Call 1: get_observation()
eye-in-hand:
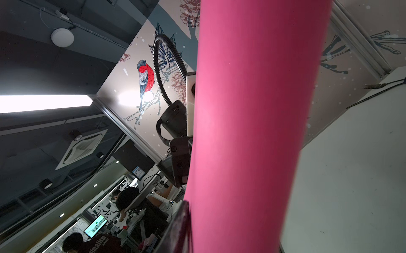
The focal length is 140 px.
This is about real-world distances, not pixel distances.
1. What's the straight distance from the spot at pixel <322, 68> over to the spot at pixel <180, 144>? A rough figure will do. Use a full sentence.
In the real scene, the spot at pixel <322, 68> and the spot at pixel <180, 144> are separated by 0.79 m, point to point.
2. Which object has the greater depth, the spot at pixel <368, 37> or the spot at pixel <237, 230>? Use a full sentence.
Comparing how far the spot at pixel <368, 37> and the spot at pixel <237, 230> are from the camera, the farther is the spot at pixel <368, 37>.
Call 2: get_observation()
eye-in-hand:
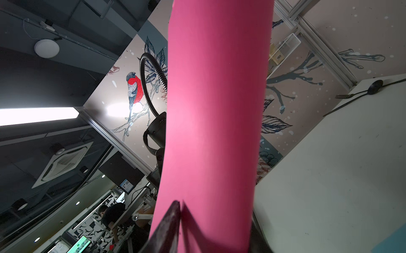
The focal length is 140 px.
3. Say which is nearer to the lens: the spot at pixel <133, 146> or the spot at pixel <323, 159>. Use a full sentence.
Of the spot at pixel <133, 146> and the spot at pixel <323, 159>, the one in front from the camera's view is the spot at pixel <323, 159>.
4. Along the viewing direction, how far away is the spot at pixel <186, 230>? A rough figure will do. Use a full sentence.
In this image, the depth of the spot at pixel <186, 230> is roughly 0.07 m.
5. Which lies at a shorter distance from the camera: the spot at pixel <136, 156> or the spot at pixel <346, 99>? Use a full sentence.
Checking the spot at pixel <136, 156> against the spot at pixel <346, 99>, the one with less depth is the spot at pixel <346, 99>.
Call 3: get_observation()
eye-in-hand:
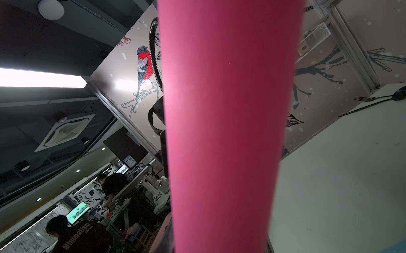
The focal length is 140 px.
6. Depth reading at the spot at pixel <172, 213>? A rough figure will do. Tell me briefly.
The depth of the spot at pixel <172, 213> is 0.09 m.
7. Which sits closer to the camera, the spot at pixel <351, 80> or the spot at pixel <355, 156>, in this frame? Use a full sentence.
Comparing the spot at pixel <351, 80> and the spot at pixel <355, 156>, the smaller distance from the camera belongs to the spot at pixel <355, 156>.
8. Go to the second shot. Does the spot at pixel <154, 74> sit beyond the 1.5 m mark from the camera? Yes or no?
No.
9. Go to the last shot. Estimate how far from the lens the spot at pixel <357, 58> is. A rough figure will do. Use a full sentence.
Relative to the camera, the spot at pixel <357, 58> sits at a depth of 0.63 m.
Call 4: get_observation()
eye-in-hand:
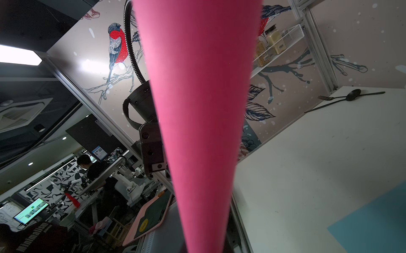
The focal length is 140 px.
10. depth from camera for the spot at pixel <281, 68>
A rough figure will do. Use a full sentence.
From the viewpoint of this photo, the spot at pixel <281, 68> is 0.74 m away.
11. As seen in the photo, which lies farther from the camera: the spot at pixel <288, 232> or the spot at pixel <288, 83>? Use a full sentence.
Out of the spot at pixel <288, 232> and the spot at pixel <288, 83>, the one further from the camera is the spot at pixel <288, 83>.
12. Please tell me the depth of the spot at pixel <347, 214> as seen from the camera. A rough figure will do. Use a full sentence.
From the lens, the spot at pixel <347, 214> is about 0.35 m away.
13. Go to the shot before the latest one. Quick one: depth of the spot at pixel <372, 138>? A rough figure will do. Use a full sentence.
In camera coordinates, the spot at pixel <372, 138> has a depth of 0.47 m.
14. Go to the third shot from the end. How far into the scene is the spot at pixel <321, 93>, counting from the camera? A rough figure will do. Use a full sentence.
The spot at pixel <321, 93> lies at roughly 0.72 m from the camera.
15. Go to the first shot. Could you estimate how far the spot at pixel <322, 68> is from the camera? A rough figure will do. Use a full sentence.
From where the picture was taken, the spot at pixel <322, 68> is about 0.66 m away.
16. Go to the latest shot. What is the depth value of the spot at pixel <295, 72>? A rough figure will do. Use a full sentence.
The spot at pixel <295, 72> appears at a camera distance of 0.75 m.
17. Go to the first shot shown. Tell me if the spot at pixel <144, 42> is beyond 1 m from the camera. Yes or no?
No.
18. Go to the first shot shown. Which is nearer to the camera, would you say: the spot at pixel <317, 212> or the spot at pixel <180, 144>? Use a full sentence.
Between the spot at pixel <317, 212> and the spot at pixel <180, 144>, the one that comes first in depth is the spot at pixel <180, 144>.
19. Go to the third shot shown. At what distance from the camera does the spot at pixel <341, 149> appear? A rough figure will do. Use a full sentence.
The distance from the camera to the spot at pixel <341, 149> is 0.52 m.
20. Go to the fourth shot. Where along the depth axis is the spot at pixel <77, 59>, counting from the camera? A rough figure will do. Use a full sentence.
Judging by eye, the spot at pixel <77, 59> is 0.65 m from the camera.
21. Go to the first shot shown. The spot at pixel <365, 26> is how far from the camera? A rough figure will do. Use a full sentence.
Judging by eye, the spot at pixel <365, 26> is 0.56 m from the camera.
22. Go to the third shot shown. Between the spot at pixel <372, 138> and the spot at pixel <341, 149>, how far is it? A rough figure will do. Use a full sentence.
As the crow flies, the spot at pixel <341, 149> to the spot at pixel <372, 138> is 0.09 m.
